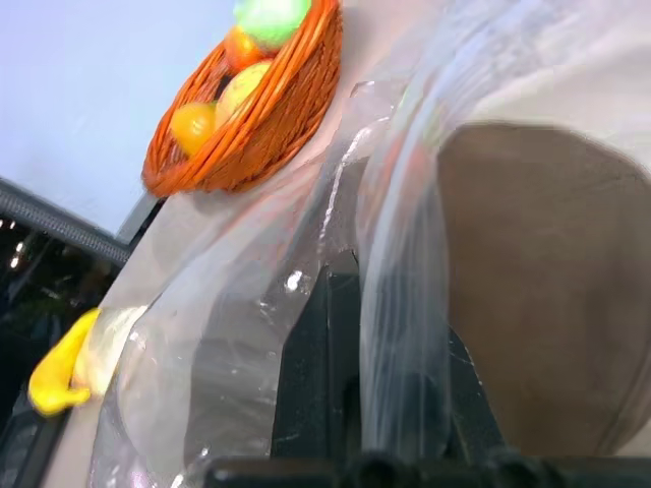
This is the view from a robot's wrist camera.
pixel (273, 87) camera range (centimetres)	28.3
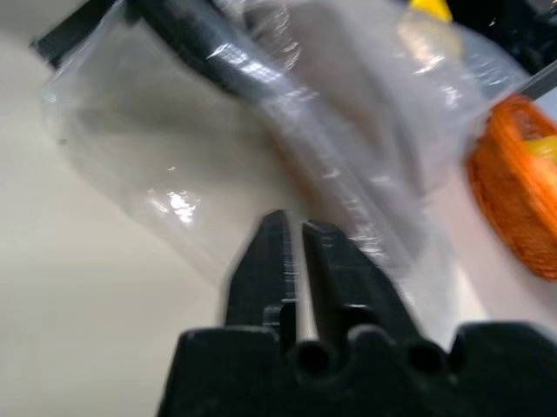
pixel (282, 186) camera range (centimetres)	20.8
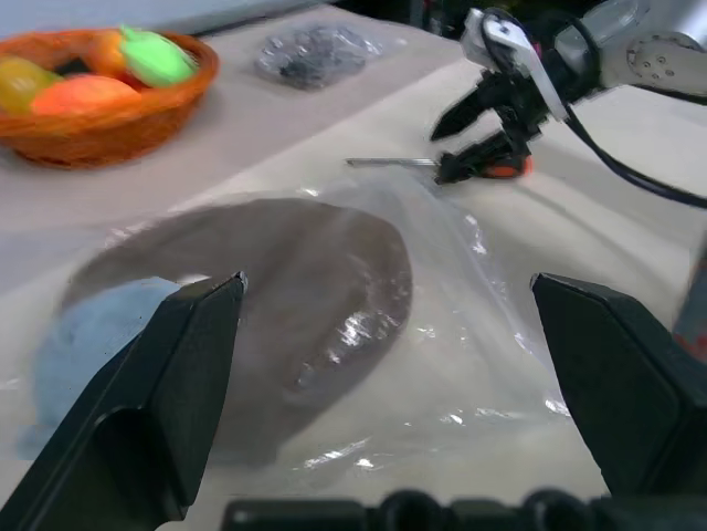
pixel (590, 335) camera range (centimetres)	7.8
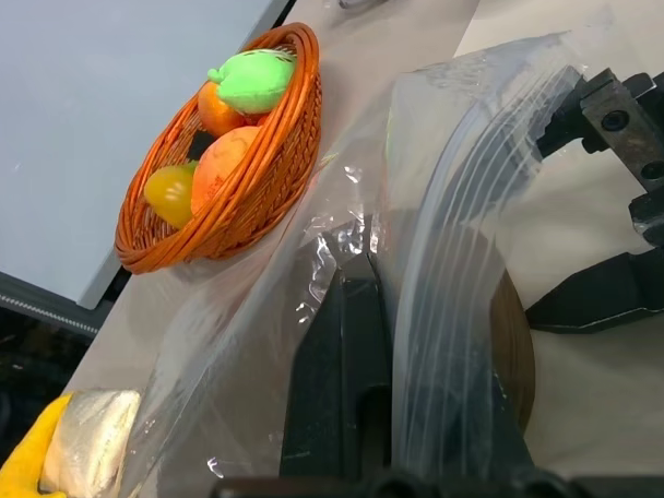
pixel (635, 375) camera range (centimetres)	13.8
